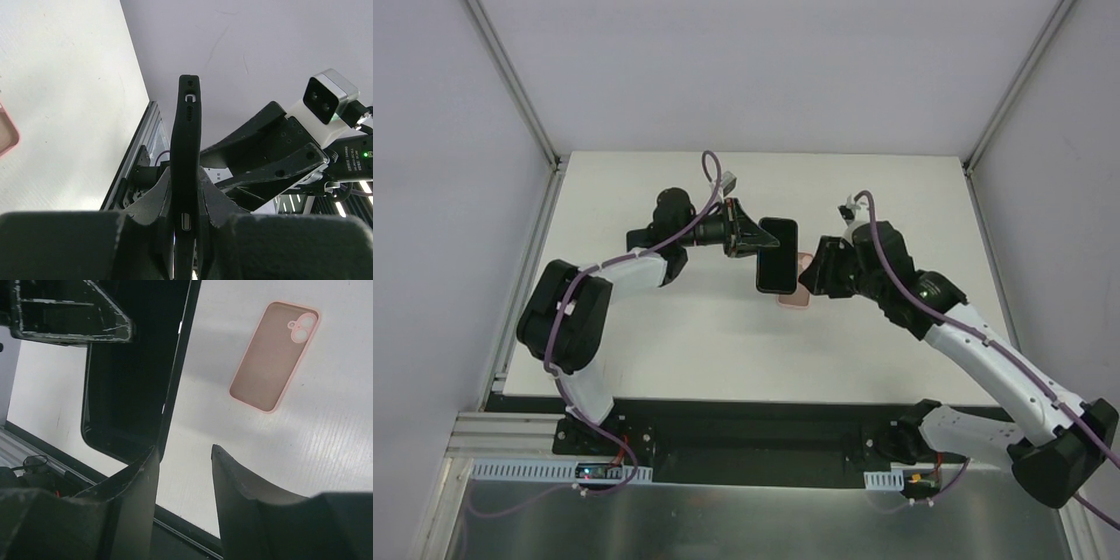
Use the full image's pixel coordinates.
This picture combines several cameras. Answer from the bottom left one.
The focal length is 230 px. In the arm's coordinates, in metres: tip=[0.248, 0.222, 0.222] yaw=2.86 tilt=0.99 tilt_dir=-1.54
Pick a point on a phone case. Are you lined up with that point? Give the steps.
Phone case: pixel (275, 356)
Where the gripper would land if it went straight down: (246, 440)
Error right in the picture ≈ 0.044 m
Error up in the picture ≈ 0.118 m
Picture right, in the arm's axes = (cos(yaw), sin(yaw)) = (cos(2.86), sin(2.86)) = (-0.961, 0.278)
Picture up, in the arm's axes = (-sin(yaw), cos(yaw)) = (-0.278, -0.961)
Move = error right · picture right + error up · picture up = 0.044 · (-0.961, 0.278) + 0.118 · (-0.278, -0.961) = (-0.075, -0.101) m
Goal = tip + move = (0.248, 0.222) + (-0.075, -0.101) = (0.173, 0.121) m
Distance to move = √((-0.075)² + (-0.101)²) = 0.126 m
Lined up (within 0.02 m)? 0.126 ≥ 0.02, so no
